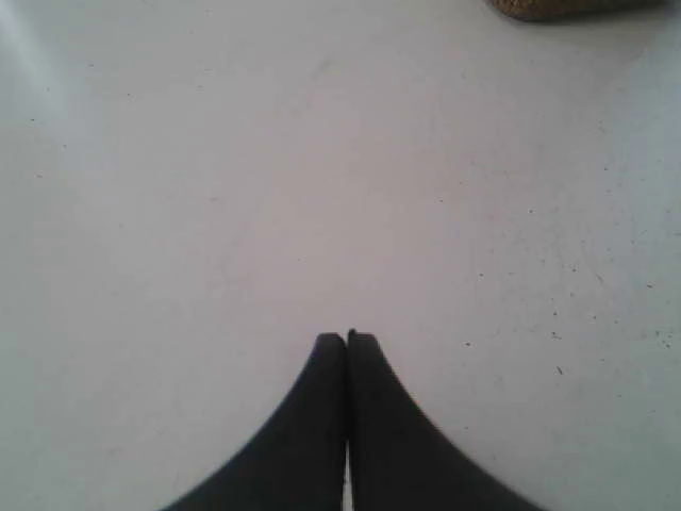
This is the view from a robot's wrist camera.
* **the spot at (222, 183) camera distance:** 31.7 cm
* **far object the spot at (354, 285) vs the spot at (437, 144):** the spot at (437, 144)
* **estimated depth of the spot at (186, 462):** 20.8 cm
